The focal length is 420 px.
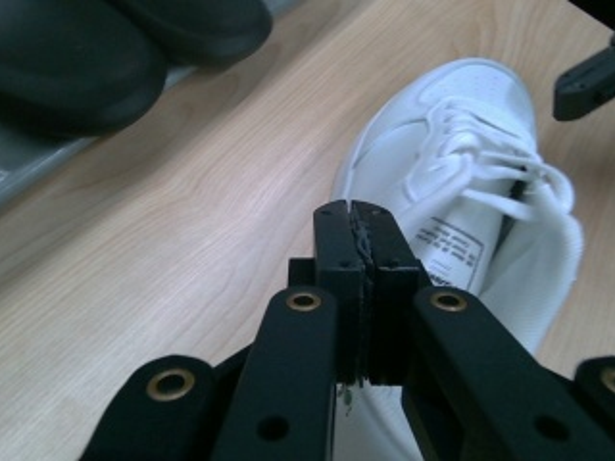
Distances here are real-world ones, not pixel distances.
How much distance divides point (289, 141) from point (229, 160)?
0.043 meters

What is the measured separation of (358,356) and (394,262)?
0.81 inches

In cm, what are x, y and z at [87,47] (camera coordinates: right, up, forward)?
(-11.6, 9.6, 21.8)

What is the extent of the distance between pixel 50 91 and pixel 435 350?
0.709 ft

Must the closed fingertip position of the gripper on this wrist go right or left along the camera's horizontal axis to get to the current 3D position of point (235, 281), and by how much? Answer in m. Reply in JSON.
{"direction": "left", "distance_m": 0.047}

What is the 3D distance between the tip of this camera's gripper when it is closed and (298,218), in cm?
13.5

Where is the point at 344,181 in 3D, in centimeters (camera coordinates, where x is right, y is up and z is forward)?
(2.0, 2.6, 22.6)

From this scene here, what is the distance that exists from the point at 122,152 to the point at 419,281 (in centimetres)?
20.7

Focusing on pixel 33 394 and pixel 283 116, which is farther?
pixel 283 116

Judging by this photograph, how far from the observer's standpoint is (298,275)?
0.306 ft

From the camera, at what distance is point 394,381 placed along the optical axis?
8.6 cm

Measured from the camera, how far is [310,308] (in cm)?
7.2

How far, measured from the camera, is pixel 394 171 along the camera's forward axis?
0.207 meters

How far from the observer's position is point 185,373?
6.1cm

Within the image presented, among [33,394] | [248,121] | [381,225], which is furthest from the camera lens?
[248,121]

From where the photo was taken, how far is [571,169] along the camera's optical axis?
32.8 centimetres

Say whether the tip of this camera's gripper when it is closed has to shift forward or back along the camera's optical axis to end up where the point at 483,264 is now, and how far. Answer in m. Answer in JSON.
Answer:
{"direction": "forward", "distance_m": 0.067}

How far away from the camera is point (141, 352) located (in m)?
0.191

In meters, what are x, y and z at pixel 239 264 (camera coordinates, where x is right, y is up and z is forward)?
(-0.036, -0.018, 0.223)

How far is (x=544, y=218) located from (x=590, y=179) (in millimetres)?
217

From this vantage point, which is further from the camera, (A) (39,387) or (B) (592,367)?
(A) (39,387)

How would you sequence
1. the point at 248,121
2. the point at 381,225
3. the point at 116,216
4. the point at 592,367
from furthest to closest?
the point at 248,121
the point at 116,216
the point at 381,225
the point at 592,367

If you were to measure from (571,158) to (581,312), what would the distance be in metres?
0.136

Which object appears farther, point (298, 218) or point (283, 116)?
point (283, 116)

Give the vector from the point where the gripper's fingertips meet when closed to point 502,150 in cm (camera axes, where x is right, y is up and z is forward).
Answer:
(7.9, 3.8, 7.7)

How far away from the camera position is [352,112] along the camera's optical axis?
29.6cm

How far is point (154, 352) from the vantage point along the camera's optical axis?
0.192 meters
